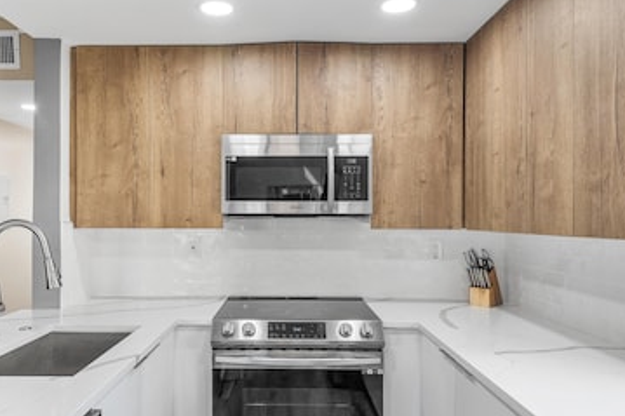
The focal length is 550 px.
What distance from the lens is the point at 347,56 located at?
280 centimetres

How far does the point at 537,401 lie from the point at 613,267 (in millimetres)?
904

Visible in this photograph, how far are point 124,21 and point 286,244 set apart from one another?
1387mm

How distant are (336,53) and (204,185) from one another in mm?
940

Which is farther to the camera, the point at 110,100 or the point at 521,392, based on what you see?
the point at 110,100

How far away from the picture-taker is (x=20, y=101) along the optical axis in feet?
11.2

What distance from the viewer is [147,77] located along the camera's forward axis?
275 centimetres

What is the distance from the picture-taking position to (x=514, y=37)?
2.26 metres

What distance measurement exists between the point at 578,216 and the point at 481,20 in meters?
1.16

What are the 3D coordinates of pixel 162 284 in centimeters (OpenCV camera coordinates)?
(-83, 42, 299)

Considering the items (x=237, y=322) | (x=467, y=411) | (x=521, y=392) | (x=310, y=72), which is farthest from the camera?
(x=310, y=72)

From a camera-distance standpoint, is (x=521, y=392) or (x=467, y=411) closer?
(x=521, y=392)

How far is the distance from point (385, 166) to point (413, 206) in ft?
0.80

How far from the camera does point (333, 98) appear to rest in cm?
279

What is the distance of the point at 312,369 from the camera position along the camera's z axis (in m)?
2.32

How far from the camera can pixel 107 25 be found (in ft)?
8.07

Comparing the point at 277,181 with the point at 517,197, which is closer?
the point at 517,197

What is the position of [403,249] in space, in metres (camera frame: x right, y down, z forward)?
(0.49, 0.23, 3.06)

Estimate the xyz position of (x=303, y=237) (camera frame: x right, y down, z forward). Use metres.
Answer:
(-0.06, 0.16, 3.04)

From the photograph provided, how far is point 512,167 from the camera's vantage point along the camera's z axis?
7.38 ft

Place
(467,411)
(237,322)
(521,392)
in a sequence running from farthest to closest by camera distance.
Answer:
(237,322)
(467,411)
(521,392)

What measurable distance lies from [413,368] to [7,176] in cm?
365

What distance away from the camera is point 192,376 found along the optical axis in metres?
2.40
